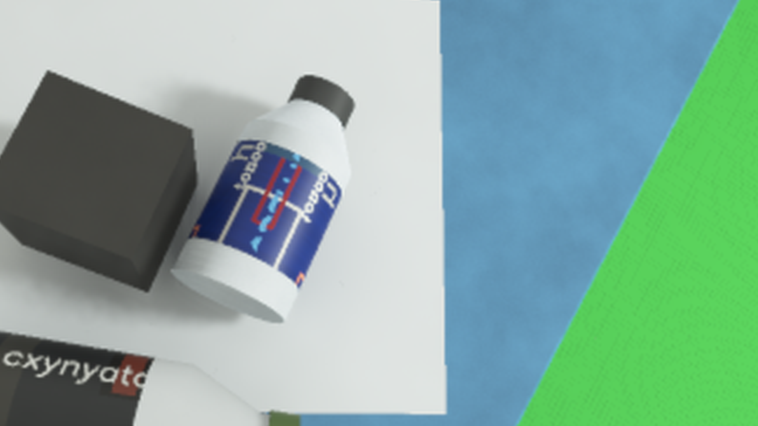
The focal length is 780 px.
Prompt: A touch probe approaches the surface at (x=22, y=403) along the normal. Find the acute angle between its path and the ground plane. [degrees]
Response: Approx. 87°.

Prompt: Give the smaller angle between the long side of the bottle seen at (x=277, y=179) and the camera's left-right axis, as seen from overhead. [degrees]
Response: Approx. 67°.

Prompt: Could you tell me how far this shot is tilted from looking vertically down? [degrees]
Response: Approx. 20°.

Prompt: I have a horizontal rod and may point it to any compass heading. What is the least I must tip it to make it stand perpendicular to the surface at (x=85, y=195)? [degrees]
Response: Approx. 90°.

